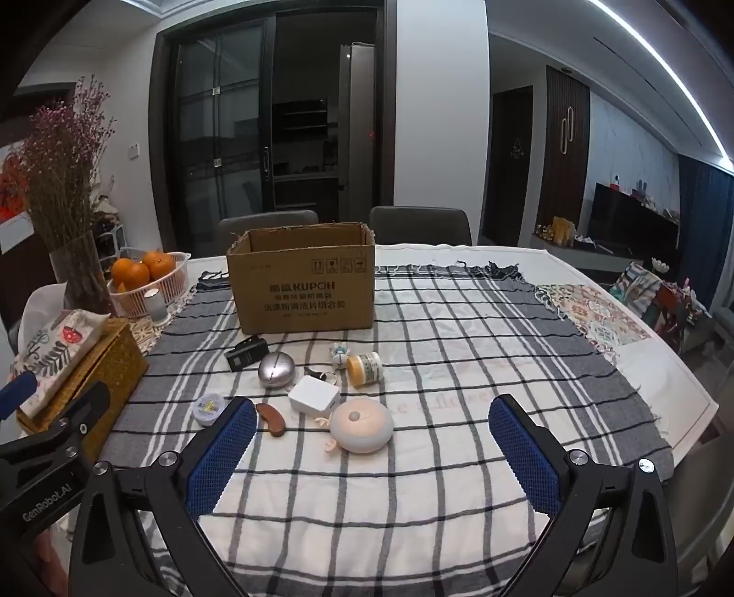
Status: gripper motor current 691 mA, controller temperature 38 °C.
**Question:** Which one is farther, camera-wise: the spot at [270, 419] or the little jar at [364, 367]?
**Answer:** The little jar.

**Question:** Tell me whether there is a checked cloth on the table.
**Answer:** Yes, a checked cloth covers much of the table.

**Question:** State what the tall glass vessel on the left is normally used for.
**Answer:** It is a vase, normally used for holding flowers or dried stems.

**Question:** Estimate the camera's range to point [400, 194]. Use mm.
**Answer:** 1576 millimeters.

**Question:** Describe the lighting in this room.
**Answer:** Indoor lighting, somewhat dim

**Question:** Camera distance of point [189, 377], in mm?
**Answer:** 371 millimeters.

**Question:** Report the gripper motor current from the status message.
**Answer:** 691 mA

